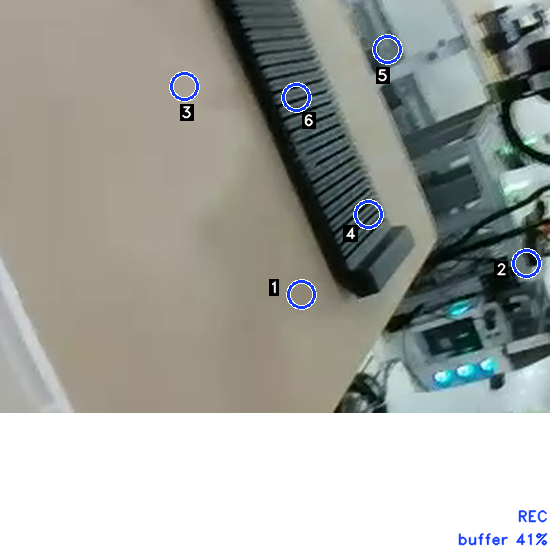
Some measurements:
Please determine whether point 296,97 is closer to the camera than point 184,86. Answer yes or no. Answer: No
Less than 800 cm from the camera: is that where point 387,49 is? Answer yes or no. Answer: Yes
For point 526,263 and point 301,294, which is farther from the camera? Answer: point 526,263
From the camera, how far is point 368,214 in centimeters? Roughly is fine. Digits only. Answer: 86
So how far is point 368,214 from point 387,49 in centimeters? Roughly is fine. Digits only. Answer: 320
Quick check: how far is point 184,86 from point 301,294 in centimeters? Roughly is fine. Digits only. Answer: 25
